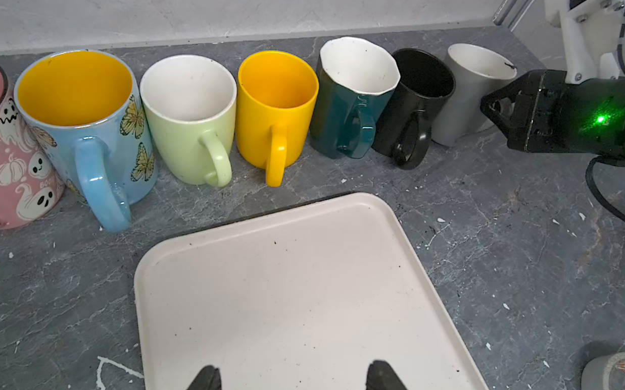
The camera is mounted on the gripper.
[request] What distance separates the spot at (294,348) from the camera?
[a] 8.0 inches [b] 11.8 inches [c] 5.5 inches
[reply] [b] 11.8 inches
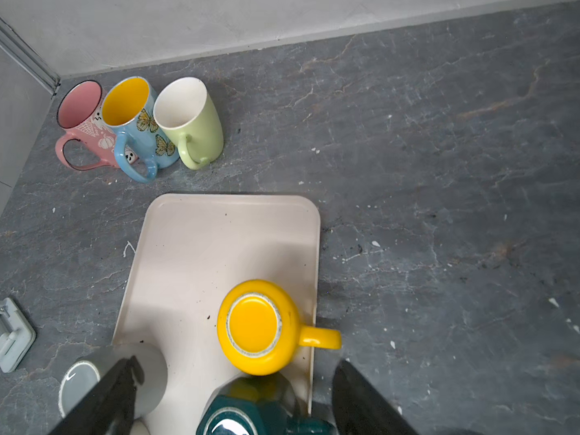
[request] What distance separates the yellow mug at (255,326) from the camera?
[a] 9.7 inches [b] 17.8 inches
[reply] [a] 9.7 inches
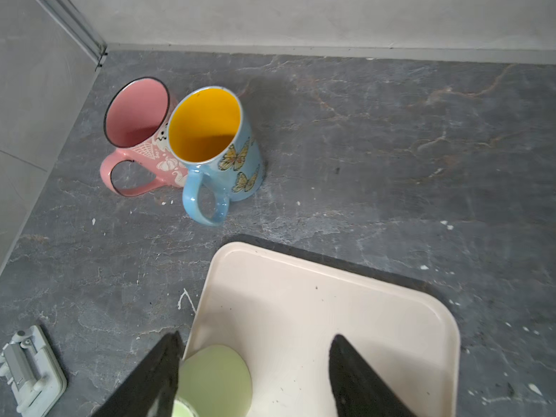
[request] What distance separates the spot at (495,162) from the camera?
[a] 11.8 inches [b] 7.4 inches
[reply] [a] 11.8 inches
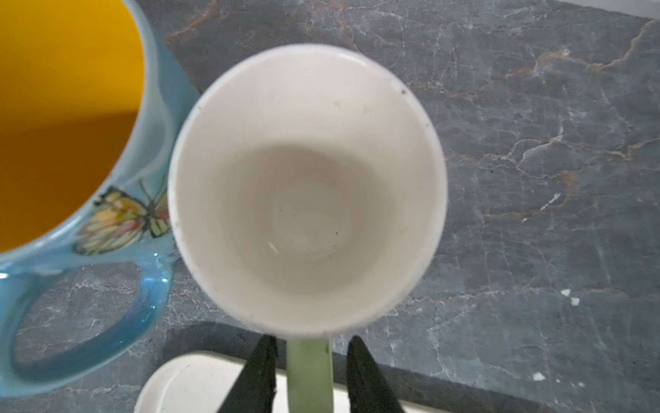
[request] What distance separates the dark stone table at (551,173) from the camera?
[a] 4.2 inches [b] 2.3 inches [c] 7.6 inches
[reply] [c] 7.6 inches
